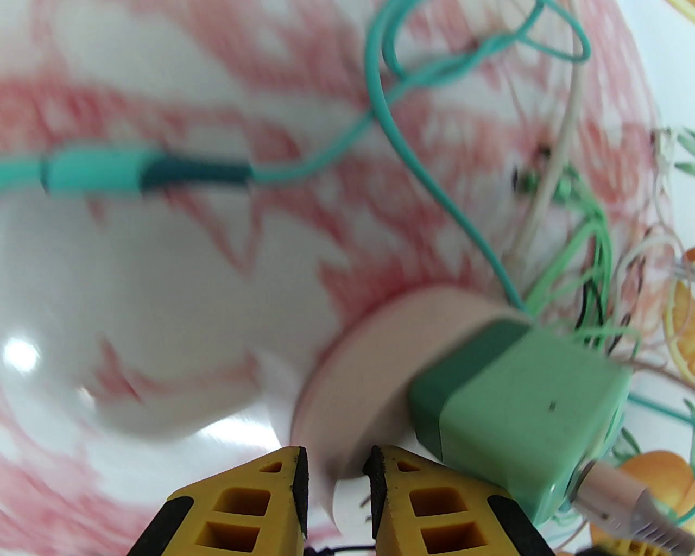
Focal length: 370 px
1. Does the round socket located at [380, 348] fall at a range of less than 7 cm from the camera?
no
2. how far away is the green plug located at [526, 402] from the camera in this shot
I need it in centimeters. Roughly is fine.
7 cm
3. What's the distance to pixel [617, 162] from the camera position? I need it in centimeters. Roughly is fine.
19 cm
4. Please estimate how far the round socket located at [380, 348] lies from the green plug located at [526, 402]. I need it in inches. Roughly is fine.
2 in
